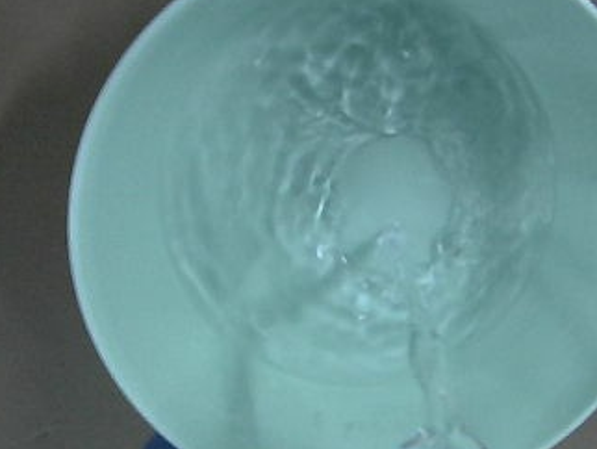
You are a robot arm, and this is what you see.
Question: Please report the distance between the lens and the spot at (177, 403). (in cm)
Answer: I'd estimate 18.3 centimeters.

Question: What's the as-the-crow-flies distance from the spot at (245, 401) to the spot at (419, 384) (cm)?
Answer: Somewhere around 4.3 centimeters.

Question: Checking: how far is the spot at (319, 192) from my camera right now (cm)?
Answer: 20.0 centimeters or so.

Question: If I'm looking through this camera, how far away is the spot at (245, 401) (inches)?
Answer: It's 7.7 inches away.

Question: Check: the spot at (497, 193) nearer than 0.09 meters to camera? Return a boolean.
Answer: false

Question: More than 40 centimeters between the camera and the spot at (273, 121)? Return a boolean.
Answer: false

